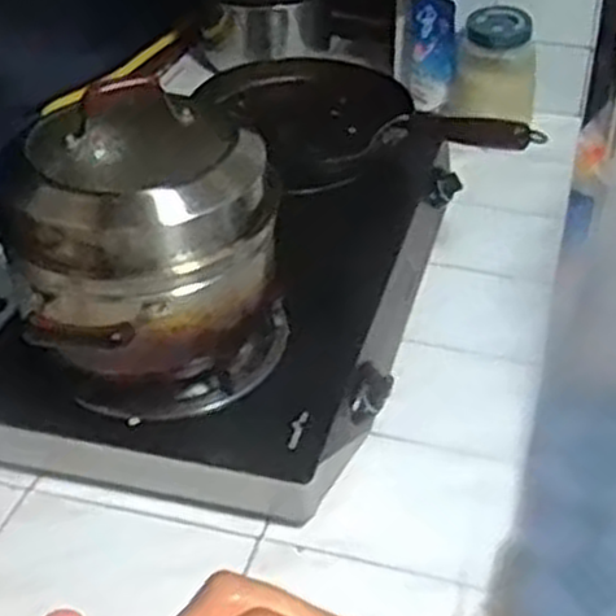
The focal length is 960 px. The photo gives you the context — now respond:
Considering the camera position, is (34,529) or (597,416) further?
(597,416)

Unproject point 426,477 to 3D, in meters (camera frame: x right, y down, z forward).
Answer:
(0.119, 0.170, 0.965)

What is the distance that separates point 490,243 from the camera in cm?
117.5

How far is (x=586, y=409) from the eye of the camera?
73.11 inches

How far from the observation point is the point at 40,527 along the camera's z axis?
0.876 meters

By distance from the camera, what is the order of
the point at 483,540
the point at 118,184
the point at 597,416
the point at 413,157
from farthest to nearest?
the point at 597,416 > the point at 413,157 > the point at 483,540 > the point at 118,184

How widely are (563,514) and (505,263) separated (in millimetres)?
748

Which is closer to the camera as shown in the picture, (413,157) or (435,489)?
(435,489)

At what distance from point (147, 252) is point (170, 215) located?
38 millimetres

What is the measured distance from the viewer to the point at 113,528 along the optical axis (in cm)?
87.3

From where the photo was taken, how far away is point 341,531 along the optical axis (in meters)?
0.907

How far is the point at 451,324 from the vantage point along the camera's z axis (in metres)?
1.073

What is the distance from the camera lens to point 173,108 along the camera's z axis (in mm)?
842

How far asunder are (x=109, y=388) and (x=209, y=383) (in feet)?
0.294

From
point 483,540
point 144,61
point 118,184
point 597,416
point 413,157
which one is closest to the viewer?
point 118,184

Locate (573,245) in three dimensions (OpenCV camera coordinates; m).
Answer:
(0.507, -0.118, 1.794)

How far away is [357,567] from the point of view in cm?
84.3

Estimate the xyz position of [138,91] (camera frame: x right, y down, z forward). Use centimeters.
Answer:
(-14.1, -18.2, 82.2)

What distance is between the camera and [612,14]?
1456 mm

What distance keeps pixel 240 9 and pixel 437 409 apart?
30.98 inches

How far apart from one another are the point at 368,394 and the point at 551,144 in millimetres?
613

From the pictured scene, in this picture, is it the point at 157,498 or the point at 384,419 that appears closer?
the point at 157,498

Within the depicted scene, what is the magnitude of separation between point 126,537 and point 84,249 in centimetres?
25.3
